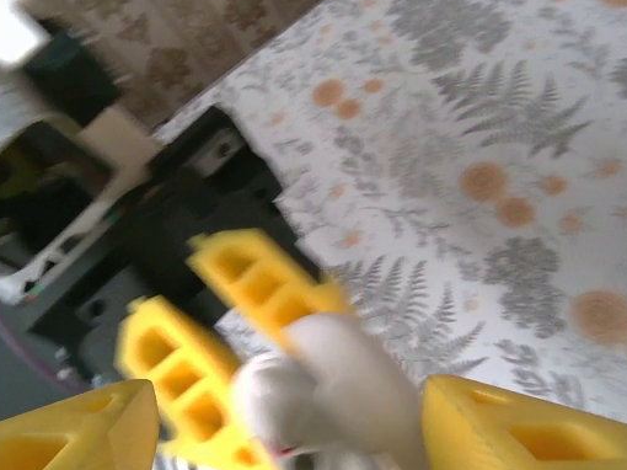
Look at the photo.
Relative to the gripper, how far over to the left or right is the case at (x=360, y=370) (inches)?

0.6 to the right

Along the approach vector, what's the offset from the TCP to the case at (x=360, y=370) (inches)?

0.4

